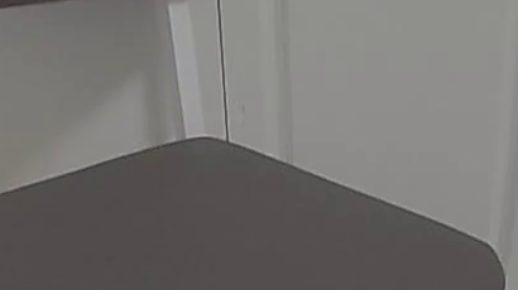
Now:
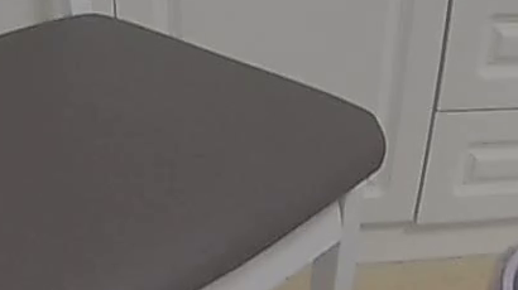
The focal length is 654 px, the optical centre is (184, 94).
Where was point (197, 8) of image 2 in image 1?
[308, 129]
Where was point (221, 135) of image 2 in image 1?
[339, 271]
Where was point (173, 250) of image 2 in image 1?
out of view
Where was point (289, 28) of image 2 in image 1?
[400, 147]
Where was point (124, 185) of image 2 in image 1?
out of view
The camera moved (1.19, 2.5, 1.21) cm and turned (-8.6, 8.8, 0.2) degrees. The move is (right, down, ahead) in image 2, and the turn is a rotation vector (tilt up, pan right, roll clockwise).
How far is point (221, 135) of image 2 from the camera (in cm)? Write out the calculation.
Match in image 1: (339, 271)
Lens distortion: too large to triangulate
Estimated depth ~ 42.9 cm
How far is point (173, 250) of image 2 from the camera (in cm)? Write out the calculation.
Match in image 1: out of view, so can't triangulate
Estimated depth ~ 32.8 cm
